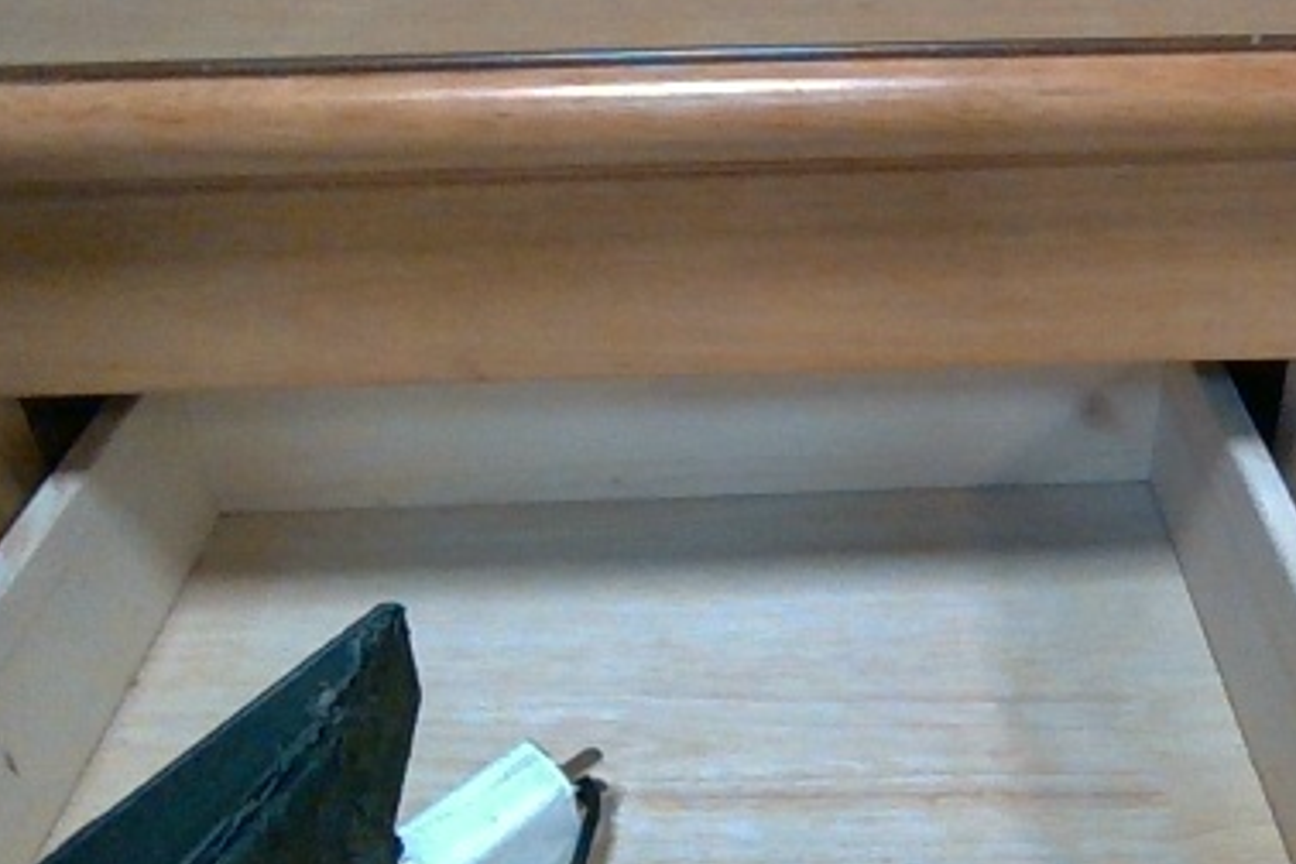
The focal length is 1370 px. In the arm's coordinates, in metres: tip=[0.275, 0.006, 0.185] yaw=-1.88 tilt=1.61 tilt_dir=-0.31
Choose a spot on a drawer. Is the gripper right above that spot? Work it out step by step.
Drawer: at (1030, 824)
Going straight down, the gripper lands: below the image
Gap right in the image: about 0.035 m
Gap up in the image: about 0.179 m
Image right, in the arm's axes = (cos(yaw), sin(yaw)) = (cos(-1.88), sin(-1.88)) = (-0.304, -0.953)
Image up, in the arm's axes = (-sin(yaw), cos(yaw)) = (0.953, -0.304)
Move = gap right * image right + gap up * image up = 0.035 * (-0.304, -0.953) + 0.179 * (0.953, -0.304) = (0.160, -0.088) m
Target = tip + move = (0.275, 0.006) + (0.160, -0.088) = (0.435, -0.082) m
Distance to move = sqrt(0.160^2 + (-0.088)^2) = 0.183 m
Lined up (within 0.02 m)? 0.183 >= 0.02, so no
